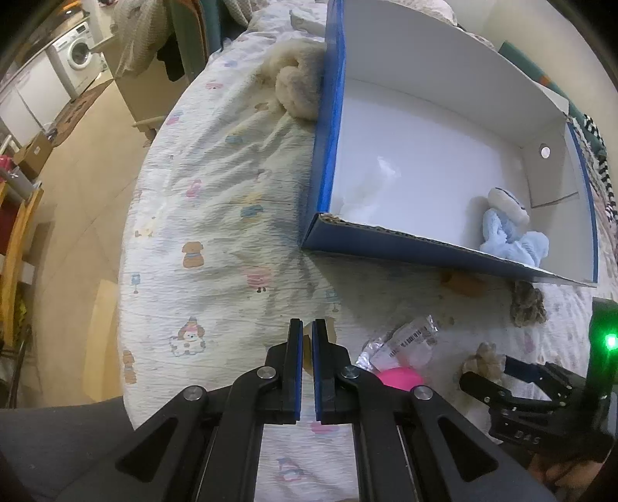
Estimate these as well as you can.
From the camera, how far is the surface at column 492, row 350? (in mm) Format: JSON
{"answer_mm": 176}

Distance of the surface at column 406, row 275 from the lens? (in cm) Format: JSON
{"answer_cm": 19.8}

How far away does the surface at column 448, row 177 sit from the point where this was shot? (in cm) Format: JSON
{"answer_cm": 21.6}

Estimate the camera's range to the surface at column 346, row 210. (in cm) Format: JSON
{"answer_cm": 20.4}

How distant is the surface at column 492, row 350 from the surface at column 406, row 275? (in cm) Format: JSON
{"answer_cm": 13.0}

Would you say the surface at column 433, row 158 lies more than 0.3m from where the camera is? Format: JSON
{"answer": false}

